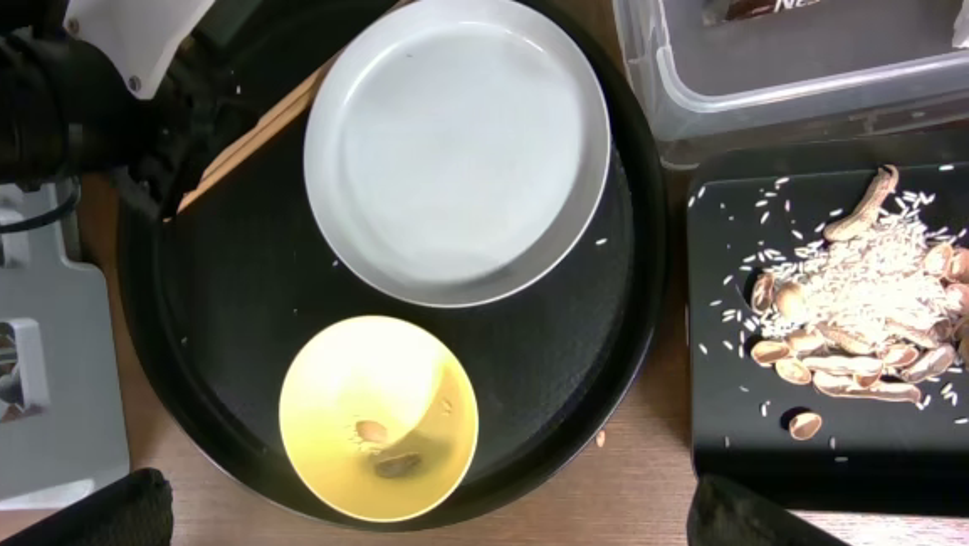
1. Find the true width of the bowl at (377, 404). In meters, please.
Roughly 0.113 meters
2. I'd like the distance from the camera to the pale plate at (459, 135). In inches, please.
Roughly 13.7 inches
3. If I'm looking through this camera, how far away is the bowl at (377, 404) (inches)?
Roughly 13.5 inches
